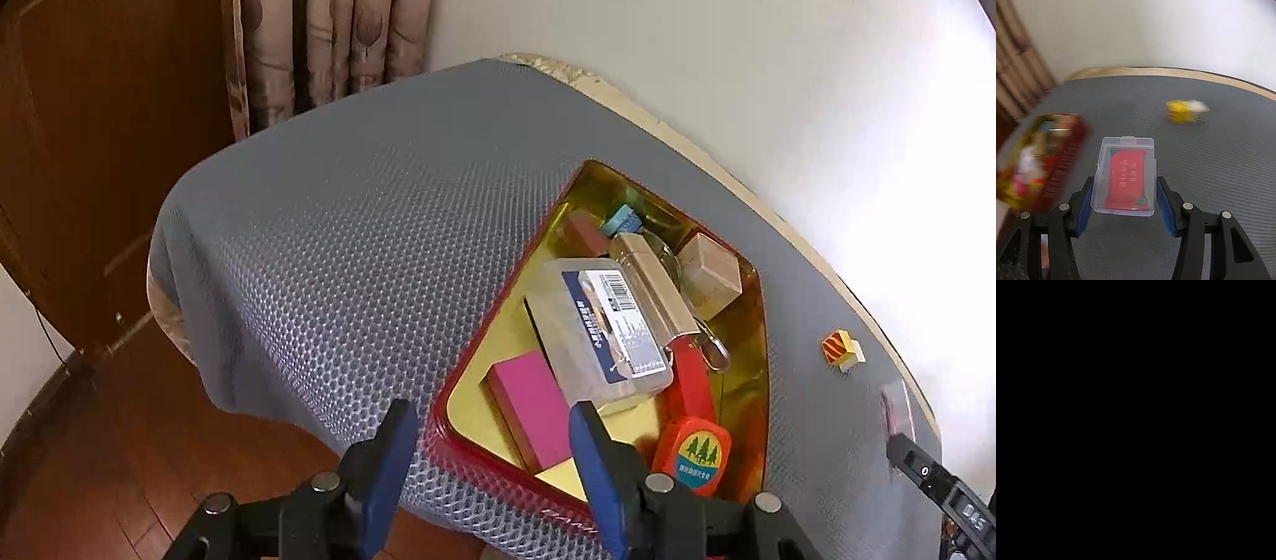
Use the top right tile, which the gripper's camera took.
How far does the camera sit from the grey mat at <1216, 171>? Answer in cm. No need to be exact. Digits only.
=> 20
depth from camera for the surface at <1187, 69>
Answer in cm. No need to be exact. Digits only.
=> 42
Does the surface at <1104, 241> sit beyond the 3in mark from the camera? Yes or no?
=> Yes.
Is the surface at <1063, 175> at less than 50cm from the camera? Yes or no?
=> Yes.
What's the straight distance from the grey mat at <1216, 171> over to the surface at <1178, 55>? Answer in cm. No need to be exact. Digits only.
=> 38
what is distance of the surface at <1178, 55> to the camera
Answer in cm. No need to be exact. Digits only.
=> 39
